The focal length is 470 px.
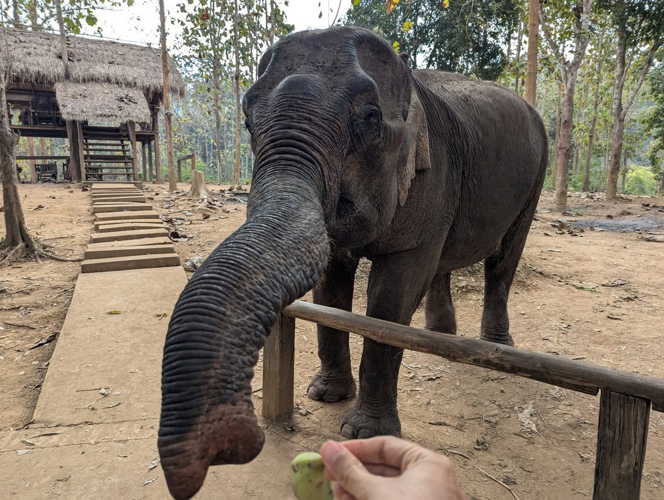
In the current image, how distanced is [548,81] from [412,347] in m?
20.1

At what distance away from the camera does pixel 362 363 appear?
111 inches

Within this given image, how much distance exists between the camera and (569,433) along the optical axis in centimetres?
312

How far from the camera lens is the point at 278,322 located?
9.52ft

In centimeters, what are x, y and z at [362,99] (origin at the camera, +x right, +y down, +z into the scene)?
(14, -66, 205)

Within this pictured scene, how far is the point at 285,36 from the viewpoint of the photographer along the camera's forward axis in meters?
2.28

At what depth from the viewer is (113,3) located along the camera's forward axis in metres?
10.5

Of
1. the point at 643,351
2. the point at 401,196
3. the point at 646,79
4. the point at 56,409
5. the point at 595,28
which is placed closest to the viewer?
the point at 401,196

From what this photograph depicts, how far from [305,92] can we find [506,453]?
242 cm

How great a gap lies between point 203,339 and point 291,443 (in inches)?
74.1

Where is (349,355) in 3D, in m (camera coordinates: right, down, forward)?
(0.13, 0.76, 3.38)

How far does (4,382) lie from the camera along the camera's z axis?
3.48m

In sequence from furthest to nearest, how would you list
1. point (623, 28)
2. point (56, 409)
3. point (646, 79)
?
point (646, 79)
point (623, 28)
point (56, 409)

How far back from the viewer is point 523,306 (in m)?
5.56

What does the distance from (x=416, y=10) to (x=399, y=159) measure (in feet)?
43.2

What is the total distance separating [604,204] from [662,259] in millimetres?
8934

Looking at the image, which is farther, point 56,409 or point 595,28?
point 595,28

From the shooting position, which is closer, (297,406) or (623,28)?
(297,406)

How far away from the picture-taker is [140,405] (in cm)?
309

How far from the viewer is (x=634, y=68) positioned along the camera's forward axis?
62.3 feet

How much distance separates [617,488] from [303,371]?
2536 millimetres

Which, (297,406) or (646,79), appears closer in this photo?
(297,406)

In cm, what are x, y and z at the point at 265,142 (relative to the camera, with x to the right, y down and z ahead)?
(-28, -45, 194)
